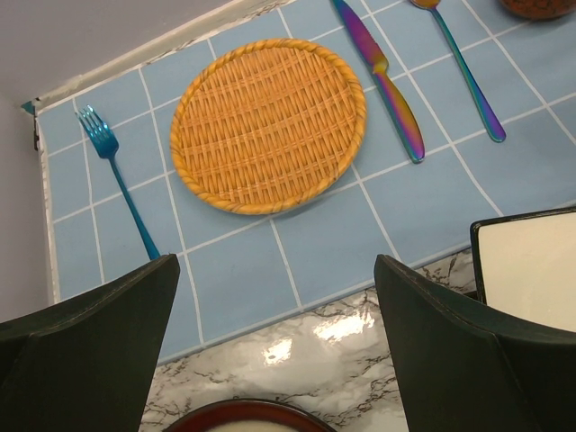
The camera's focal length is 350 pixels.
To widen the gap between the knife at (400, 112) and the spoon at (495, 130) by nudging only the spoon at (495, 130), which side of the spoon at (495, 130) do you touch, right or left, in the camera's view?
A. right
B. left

B

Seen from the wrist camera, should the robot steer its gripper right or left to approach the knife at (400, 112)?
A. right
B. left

A

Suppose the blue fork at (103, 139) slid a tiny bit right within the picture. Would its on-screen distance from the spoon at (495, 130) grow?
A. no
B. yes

A

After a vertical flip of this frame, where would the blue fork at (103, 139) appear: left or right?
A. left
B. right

A

